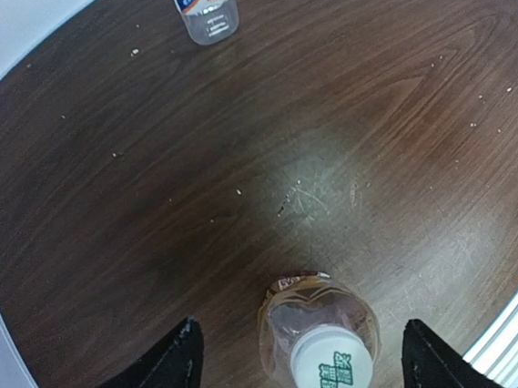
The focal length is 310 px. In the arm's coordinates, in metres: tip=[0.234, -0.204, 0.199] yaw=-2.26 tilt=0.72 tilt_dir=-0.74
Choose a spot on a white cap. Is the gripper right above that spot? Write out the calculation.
White cap: pixel (330, 353)
Spot straight below the gripper: (293, 293)
Gap right in the image: about 0.010 m
Gap up in the image: about -0.007 m
Image right, in the arm's axes = (cos(yaw), sin(yaw)) = (cos(-2.26), sin(-2.26)) = (-0.636, -0.772)
Image up, in the arm's axes = (-sin(yaw), cos(yaw)) = (0.772, -0.636)
Move = gap right * image right + gap up * image up = 0.010 * (-0.636, -0.772) + (-0.007) * (0.772, -0.636) = (-0.012, -0.003) m
Target = tip + move = (0.234, -0.204) + (-0.012, -0.003) = (0.222, -0.207) m
Distance to move = sqrt((-0.012)^2 + (-0.003)^2) = 0.012 m
Lined up (within 0.02 m)? 0.012 < 0.02, so yes
